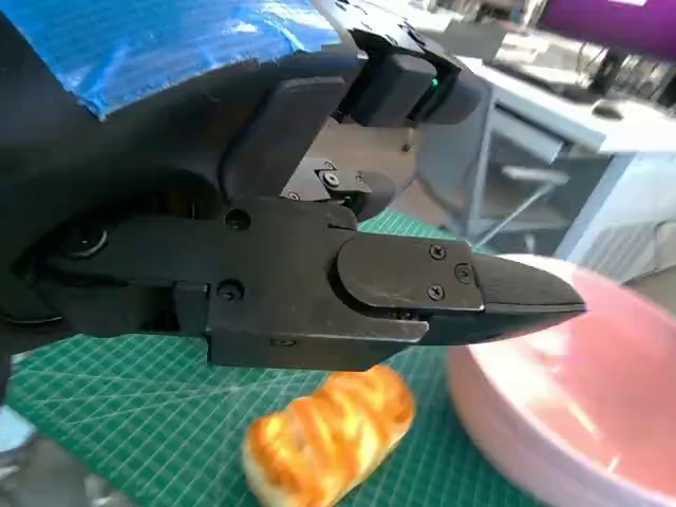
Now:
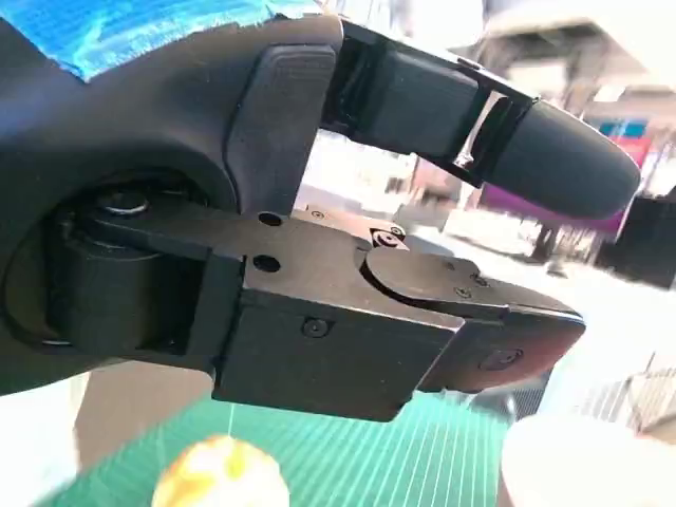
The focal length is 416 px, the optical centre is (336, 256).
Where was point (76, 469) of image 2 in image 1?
hidden
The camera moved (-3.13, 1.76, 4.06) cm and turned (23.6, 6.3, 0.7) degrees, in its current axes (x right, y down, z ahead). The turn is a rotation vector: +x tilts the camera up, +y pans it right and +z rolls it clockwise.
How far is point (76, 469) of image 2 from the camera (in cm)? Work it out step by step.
Same point in image 1: hidden, so can't triangulate
Depth ≈ 26.2 cm
